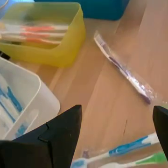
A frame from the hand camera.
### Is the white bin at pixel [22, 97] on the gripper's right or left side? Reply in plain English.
The white bin at pixel [22, 97] is positioned to the gripper's left.

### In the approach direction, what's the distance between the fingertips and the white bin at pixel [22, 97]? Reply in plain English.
Counting only the direction the gripper points, the white bin at pixel [22, 97] is ahead of the jaw tips by 17.5 centimeters.

